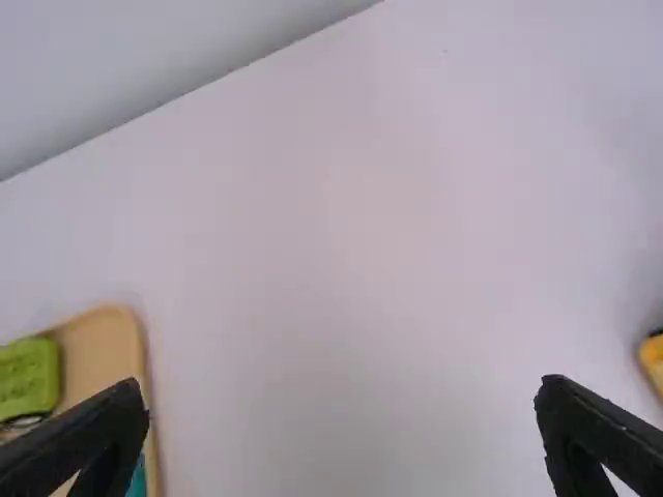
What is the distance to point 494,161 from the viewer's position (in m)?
0.291

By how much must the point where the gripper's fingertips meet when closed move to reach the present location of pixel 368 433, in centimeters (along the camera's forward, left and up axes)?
(15.6, -1.7, -7.8)

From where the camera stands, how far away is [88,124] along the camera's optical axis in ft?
1.382

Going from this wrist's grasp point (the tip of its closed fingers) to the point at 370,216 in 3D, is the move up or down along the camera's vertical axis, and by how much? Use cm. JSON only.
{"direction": "up", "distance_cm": 6.1}

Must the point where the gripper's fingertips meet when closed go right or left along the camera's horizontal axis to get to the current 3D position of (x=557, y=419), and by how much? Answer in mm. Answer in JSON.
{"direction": "right", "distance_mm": 46}

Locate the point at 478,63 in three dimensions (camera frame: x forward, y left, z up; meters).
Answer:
(0.324, -0.111, 0.153)

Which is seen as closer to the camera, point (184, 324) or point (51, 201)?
point (184, 324)

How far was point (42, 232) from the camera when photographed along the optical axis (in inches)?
14.94

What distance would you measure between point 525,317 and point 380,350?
93 mm

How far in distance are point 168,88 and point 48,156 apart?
16.2 cm

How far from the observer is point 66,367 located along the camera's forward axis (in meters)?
0.318

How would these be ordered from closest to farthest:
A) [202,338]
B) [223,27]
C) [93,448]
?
[93,448], [202,338], [223,27]

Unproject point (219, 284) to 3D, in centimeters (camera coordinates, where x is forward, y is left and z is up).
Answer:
(31.3, 9.4, -2.5)

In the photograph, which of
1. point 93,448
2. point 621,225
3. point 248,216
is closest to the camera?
point 93,448

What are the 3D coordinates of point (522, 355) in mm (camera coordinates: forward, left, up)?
(244, -110, -63)

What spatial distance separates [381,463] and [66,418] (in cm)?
21.1

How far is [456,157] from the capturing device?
11.80 inches

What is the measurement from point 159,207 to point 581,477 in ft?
1.161

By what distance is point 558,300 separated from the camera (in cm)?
24.9

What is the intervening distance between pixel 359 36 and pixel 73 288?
338mm

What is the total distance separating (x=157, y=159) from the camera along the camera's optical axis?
374 millimetres

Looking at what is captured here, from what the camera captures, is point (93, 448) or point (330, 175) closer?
point (93, 448)

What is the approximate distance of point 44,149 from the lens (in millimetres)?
433

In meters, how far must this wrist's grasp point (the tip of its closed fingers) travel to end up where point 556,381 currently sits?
0.048

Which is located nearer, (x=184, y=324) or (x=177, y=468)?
(x=177, y=468)

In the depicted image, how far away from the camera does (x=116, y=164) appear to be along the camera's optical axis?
387 mm

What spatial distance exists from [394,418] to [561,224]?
0.166 metres
